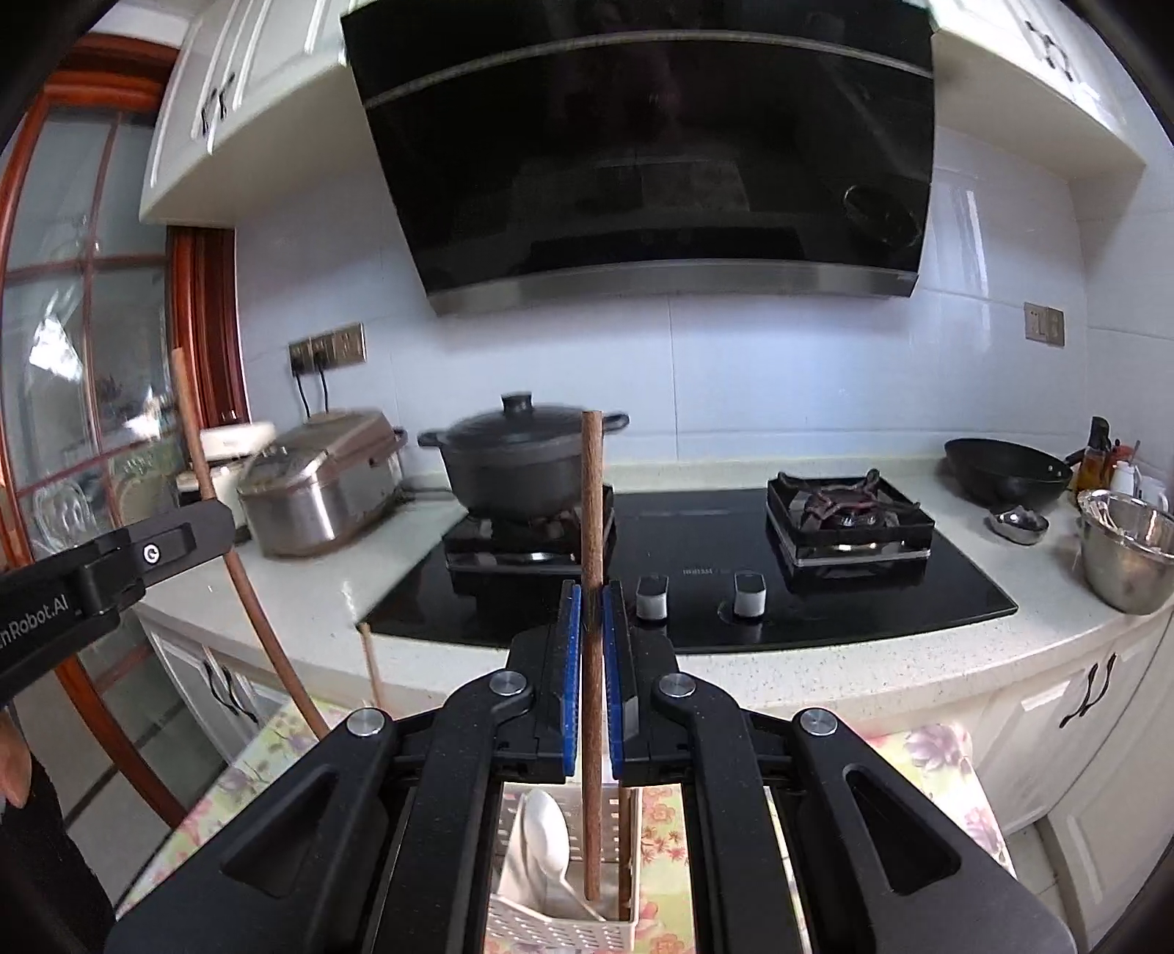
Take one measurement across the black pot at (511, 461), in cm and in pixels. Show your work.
Actual span ≈ 14.3 cm
Edges: (499, 517), (500, 411)
Span in the image = √((500 - 499)² + (517 - 411)²) = 106 px
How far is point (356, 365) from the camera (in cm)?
93.0
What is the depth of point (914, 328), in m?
0.713
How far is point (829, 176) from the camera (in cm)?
50.4
